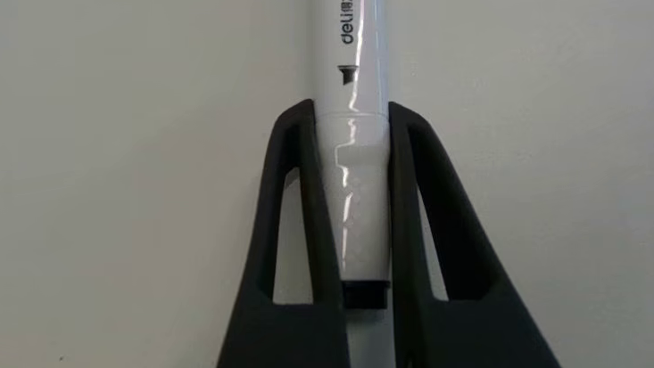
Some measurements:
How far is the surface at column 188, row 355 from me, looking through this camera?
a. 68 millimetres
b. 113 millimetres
b. 113 millimetres

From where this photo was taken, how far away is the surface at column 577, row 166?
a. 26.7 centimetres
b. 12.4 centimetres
b. 12.4 centimetres

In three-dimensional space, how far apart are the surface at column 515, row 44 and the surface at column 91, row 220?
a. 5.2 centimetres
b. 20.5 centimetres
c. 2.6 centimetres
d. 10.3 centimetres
d. 10.3 centimetres

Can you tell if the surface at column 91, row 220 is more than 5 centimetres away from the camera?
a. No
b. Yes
b. Yes

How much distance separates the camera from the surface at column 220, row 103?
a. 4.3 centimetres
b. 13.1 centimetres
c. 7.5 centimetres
b. 13.1 centimetres

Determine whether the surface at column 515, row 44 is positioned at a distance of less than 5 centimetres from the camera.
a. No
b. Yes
a. No

